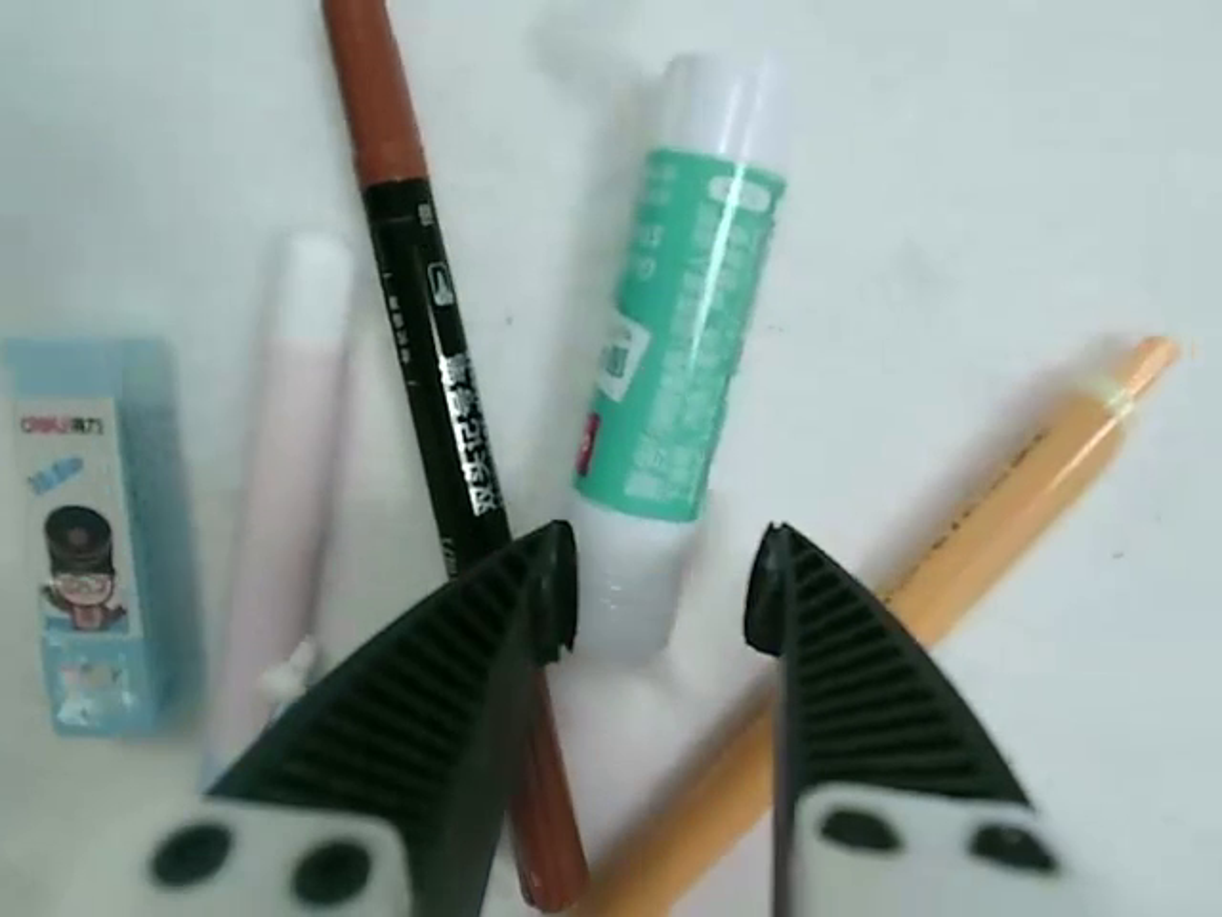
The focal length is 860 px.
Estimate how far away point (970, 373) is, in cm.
13.7
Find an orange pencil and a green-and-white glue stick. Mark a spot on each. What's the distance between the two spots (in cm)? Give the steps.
Orange pencil: pixel (955, 575), depth ≈ 13.7 cm
Green-and-white glue stick: pixel (678, 381), depth ≈ 12.6 cm
Offset in the image plane ≈ 5.4 cm
Depth offset = 13.7 − 12.6 = 1.1 cm
Total distance = √(offset in the image plane² + depth offset²) = √(5.4² + 1.1²) = 5.5 cm
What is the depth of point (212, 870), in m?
0.071
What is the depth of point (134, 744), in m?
0.150
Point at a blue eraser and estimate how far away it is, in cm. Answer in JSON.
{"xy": [84, 535], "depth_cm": 12.8}
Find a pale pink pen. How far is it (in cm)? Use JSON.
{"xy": [287, 480], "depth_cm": 13.4}
